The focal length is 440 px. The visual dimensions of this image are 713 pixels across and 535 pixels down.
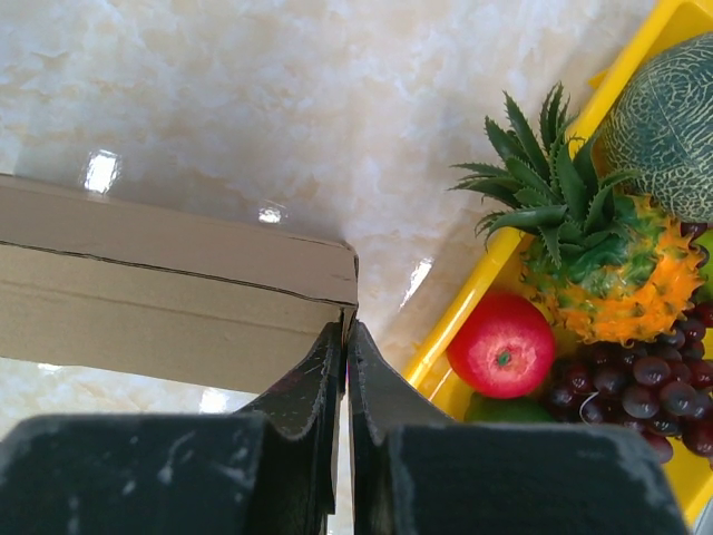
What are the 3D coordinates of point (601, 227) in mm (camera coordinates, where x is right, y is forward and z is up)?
(146, 258, 26)

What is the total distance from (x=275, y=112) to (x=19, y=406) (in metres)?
0.315

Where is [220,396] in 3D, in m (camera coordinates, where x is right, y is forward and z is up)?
(-0.112, 0.358, -0.103)

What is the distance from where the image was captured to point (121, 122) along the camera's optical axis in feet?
1.094

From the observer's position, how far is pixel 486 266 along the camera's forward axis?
298 mm

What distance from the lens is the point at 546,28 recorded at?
34.4 cm

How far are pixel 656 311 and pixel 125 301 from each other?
11.51 inches

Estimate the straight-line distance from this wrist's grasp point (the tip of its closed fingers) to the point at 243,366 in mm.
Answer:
46

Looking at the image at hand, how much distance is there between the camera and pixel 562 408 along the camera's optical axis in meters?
0.325

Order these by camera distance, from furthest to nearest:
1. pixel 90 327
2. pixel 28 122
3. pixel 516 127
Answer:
pixel 28 122, pixel 516 127, pixel 90 327

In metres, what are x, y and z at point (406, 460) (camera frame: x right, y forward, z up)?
(0.004, 0.033, -0.014)

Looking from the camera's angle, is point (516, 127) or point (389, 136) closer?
point (516, 127)

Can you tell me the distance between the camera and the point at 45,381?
350 mm

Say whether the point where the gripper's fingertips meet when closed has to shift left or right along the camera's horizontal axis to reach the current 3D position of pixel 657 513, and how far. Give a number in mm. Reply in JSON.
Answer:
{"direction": "right", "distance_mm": 25}

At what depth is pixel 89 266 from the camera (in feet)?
0.515

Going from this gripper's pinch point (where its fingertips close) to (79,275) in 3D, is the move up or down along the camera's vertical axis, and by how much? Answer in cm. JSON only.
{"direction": "up", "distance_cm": 1.8}

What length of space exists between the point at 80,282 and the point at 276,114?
224mm

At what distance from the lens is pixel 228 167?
0.341 meters

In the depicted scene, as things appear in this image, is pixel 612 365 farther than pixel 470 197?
No

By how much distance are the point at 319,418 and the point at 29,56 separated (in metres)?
0.393

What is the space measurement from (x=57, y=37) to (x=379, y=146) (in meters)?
0.256

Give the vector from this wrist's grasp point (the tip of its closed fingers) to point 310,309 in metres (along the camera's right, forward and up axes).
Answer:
(-0.012, 0.004, 0.007)

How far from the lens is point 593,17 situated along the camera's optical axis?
0.346 m

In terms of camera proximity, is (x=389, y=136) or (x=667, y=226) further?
(x=389, y=136)

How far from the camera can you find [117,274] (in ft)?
0.516

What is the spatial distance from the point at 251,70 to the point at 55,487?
0.354 m

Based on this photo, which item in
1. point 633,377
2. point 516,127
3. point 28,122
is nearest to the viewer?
point 516,127
